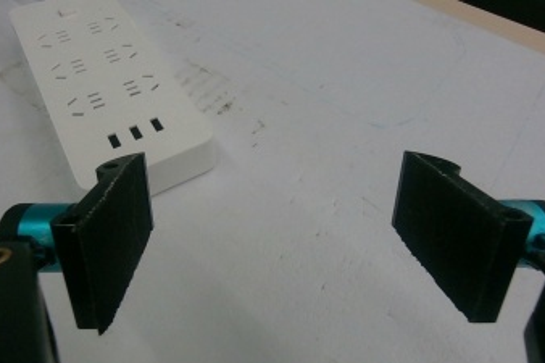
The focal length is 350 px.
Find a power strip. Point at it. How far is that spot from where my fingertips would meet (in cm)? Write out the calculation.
Where the fingertips would meet: pixel (272, 213), depth ≈ 11.2 cm
Power strip: pixel (123, 112), depth ≈ 22.9 cm
Forward = object depth - fingertip depth = 22.9 - 11.2 = 11.7 cm
Right of the fingertips ≈ -8.8 cm
Down from the fingertips ≈ -6.0 cm
Straight-line distance = √(forward² + right² + down²) = √(11.7² + (-8.8)² + (-6.0)²) = 15.8 cm
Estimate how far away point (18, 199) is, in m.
0.22
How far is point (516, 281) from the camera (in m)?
0.20
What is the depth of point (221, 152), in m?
0.25
